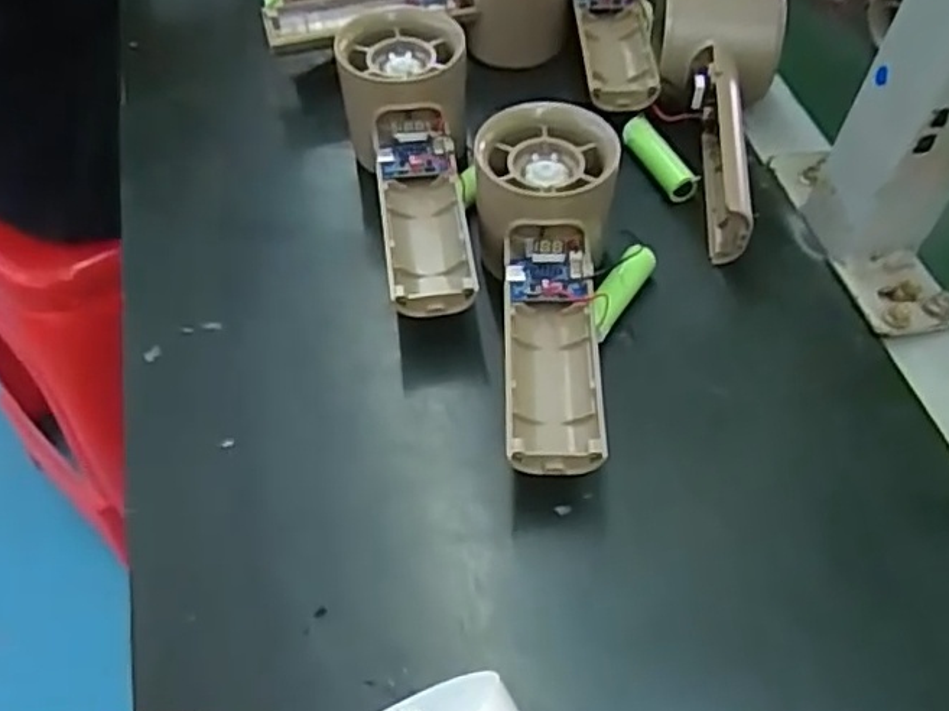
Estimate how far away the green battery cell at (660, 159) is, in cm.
40.2
